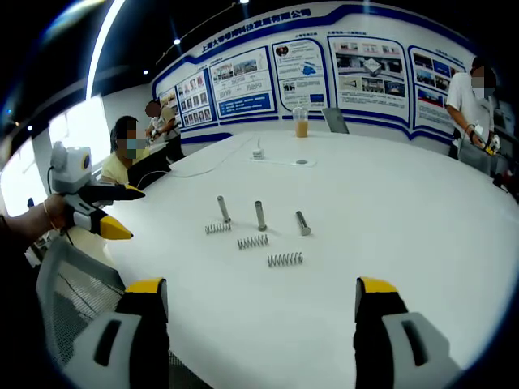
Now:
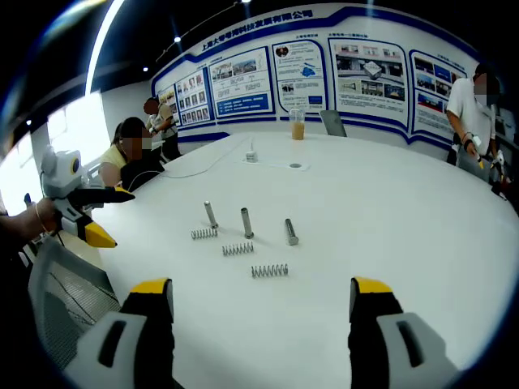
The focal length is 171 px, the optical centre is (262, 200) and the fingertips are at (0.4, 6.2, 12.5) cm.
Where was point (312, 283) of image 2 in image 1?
[326, 270]
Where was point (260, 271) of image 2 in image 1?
[276, 260]
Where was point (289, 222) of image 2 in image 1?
[300, 214]
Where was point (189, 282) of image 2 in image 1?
[202, 275]
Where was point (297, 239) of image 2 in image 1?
[309, 229]
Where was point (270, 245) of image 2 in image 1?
[283, 236]
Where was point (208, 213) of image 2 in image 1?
[221, 208]
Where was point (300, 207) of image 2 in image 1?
[309, 200]
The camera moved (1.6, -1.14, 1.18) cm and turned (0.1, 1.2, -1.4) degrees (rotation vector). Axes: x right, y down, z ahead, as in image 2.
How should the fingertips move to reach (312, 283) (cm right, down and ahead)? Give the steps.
Match in image 1: (326, 270)
Lens distortion: too large to triangulate
Estimated depth ≈ 20.7 cm
Right of the camera ≈ 6.8 cm
Down from the camera ≈ 11.3 cm
From the fingertips = (right, down, depth) - fingertips = (6.8, 11.3, 20.7) - (0.4, 6.2, 12.5) = (6.4, 5.1, 8.2) cm
Between the fingers? no
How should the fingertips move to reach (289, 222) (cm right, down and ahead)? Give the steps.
Match in image 1: (300, 214)
Lens distortion: small
Corrected for the turn = (300, 214) rotated by (-0.1, -1.2, 1.4) degrees = (296, 215)
Parallax in x = 296 - 289 = 7 px, too small to triangulate
Estimated depth ≈ 30.7 cm
Right of the camera = (x - centre x) * depth / focal length = (289 - 262) * 30.7 / 171 = 4.8 cm
Down from the camera = (y - centre y) * depth / focal length = (222 - 200) * 30.7 / 171 = 3.9 cm
From the fingertips = (right, down, depth) - fingertips = (4.8, 3.9, 30.7) - (0.4, 6.2, 12.5) = (4.4, -2.3, 18.2) cm
Between the fingers? no
